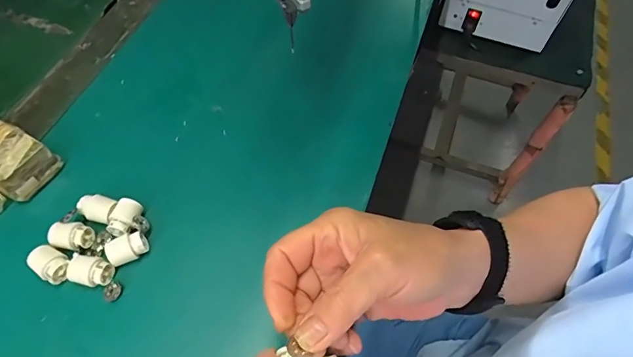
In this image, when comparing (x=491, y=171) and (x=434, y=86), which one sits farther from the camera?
(x=434, y=86)

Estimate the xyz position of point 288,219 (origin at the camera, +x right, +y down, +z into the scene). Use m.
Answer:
(-0.024, 0.036, 0.367)

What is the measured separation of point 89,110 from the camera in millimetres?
411

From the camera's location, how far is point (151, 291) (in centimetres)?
32.0

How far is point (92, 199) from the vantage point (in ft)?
1.117

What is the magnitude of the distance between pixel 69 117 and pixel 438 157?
947 mm

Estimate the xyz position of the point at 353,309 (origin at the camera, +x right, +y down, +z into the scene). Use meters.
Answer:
(0.020, 0.069, 0.221)

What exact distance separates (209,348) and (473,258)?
19.8cm

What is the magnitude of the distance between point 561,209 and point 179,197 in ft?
1.039

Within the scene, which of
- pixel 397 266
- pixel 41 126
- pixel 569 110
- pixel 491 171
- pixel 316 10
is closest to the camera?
pixel 397 266

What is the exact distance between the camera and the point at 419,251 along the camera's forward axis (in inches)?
9.21

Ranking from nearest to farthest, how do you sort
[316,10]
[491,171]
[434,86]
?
[316,10] → [491,171] → [434,86]

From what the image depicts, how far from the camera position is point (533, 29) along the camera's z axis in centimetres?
80.3

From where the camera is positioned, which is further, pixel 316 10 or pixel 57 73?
pixel 316 10

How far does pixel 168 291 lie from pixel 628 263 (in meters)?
0.311

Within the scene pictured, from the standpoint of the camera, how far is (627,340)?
0.721ft

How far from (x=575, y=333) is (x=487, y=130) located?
1.213 meters

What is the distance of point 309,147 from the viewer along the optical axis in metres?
0.403

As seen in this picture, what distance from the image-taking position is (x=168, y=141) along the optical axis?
394 mm

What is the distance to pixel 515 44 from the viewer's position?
85.0 cm

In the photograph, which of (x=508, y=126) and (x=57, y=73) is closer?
(x=57, y=73)

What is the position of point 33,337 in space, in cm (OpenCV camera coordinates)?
(-20.3, 11.4, 30.1)

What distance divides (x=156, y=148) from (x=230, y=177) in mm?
75
